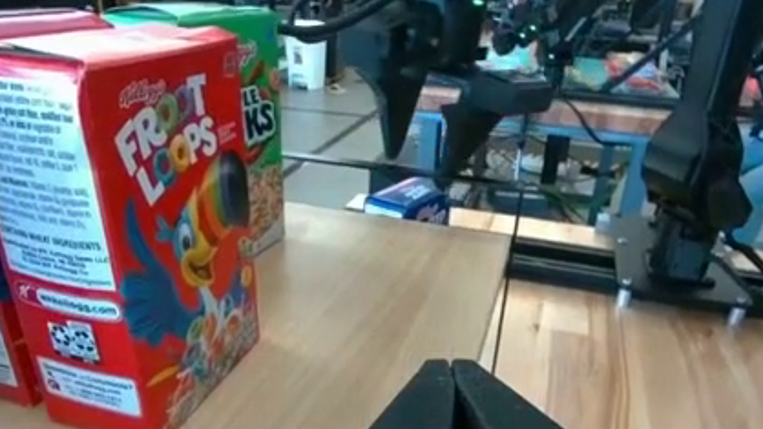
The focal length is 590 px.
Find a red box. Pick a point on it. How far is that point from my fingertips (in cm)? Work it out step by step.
Where the fingertips would meet: at (457, 389), depth ≈ 11.0 cm
Red box: at (103, 115), depth ≈ 14.4 cm
Ahead = object depth - fingertip depth = 14.4 - 11.0 = 3.4 cm
Right of the fingertips ≈ -8.4 cm
Down from the fingertips ≈ -6.1 cm
Straight-line distance = sqrt(ahead^2 + right^2 + down^2) = sqrt(3.4^2 + (-8.4)^2 + (-6.1)^2) = 10.9 cm
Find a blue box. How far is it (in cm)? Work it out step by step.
Location: (411, 199)
Edge pixels: (373, 193), (447, 203)
Apparent size = sqrt((447 - 373)^2 + (203 - 193)^2) = 75 px
Physical size ≈ 6.5 cm
Depth = focal length * physical size / apparent size = 590 * 6.5 / 75 = 51.1 cm
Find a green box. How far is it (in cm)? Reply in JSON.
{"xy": [261, 128], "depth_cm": 29.9}
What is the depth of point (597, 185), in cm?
276.2
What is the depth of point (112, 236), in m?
0.156
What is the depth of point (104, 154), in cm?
14.7
